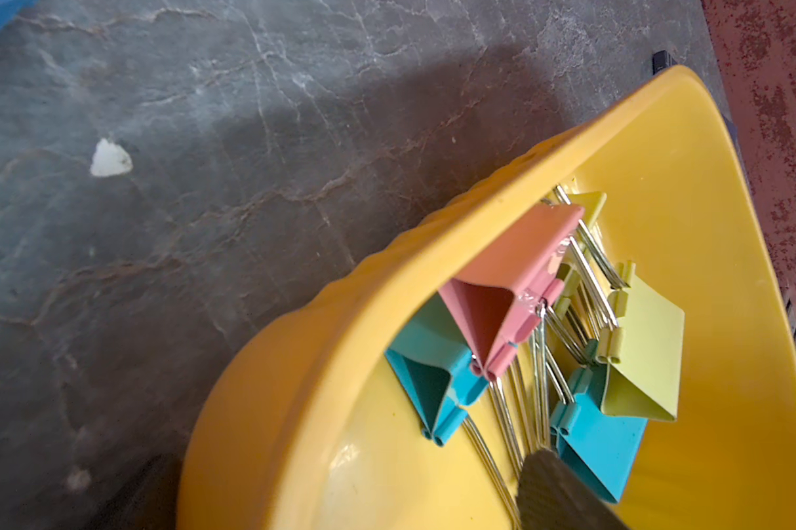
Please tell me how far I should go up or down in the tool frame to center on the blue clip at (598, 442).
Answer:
57 millimetres down
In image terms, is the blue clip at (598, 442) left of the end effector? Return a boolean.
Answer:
false
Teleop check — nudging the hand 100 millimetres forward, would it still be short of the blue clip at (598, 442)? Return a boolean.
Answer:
false
